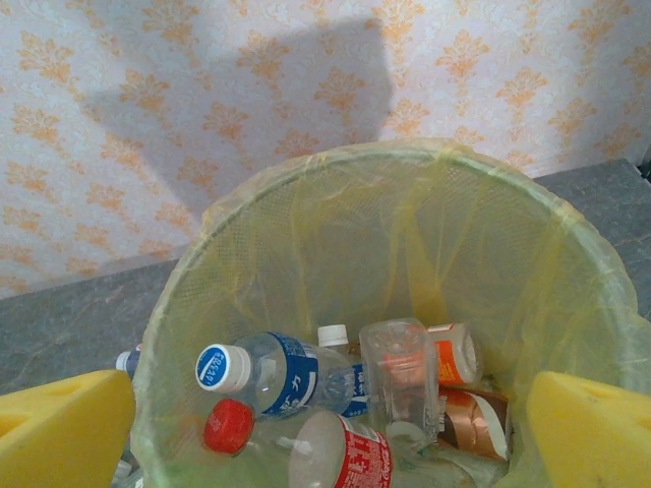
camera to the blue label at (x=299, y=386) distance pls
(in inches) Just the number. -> 11.7
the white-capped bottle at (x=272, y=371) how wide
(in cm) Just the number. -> 6.0
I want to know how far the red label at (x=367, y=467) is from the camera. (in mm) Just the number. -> 273
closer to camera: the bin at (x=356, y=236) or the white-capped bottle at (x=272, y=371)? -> white-capped bottle
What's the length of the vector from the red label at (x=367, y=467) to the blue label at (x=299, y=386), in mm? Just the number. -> 72
